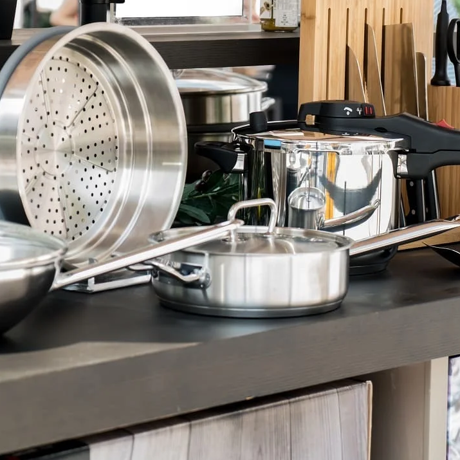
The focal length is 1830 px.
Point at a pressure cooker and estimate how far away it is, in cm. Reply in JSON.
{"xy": [344, 163], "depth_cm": 221.2}
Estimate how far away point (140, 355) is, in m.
1.898
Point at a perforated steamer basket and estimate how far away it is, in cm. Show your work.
Location: (85, 139)
Edge pixels: (73, 29), (101, 258)
Size in the image = √((101 - 73)² + (258 - 29)²) = 231 px
Physical size ≈ 29.2 cm
Distance from the camera = focal length · physical size / size in the image = 1830 · 29.2 / 231 = 231.3 cm
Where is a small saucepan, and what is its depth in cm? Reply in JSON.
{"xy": [271, 266], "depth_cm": 201.4}
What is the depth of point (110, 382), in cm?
187.7
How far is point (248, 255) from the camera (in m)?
2.009
